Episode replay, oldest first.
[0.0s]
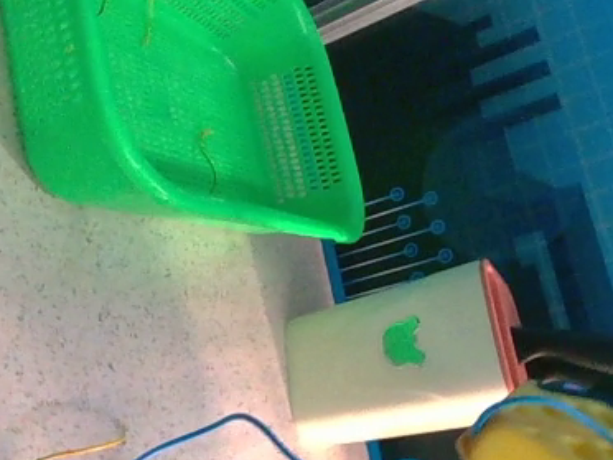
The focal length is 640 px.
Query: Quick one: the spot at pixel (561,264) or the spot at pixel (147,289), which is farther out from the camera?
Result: Looks like the spot at pixel (561,264).
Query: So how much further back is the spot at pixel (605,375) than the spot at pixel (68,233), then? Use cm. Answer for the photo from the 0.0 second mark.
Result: Close to 13.0 cm.
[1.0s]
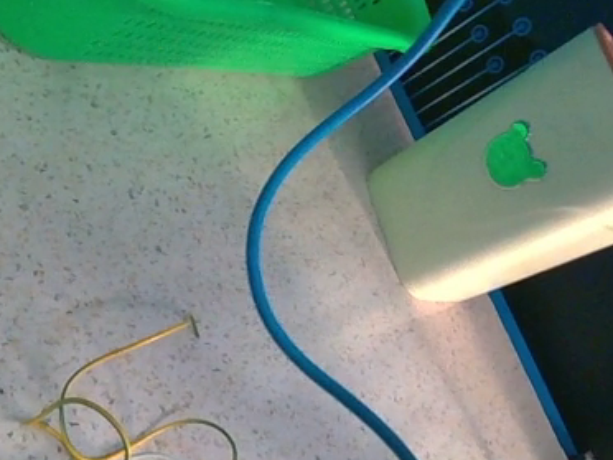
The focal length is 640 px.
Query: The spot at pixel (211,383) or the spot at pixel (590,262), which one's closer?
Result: That would be the spot at pixel (211,383).
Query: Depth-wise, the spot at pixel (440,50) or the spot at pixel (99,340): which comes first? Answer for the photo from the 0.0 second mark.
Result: The spot at pixel (99,340) sits closer.
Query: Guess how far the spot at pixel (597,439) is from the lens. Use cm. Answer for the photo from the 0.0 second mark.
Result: Maybe 18.5 cm.
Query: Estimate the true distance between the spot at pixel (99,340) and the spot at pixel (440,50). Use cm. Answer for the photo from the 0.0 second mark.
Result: Straight line: 58.9 cm.
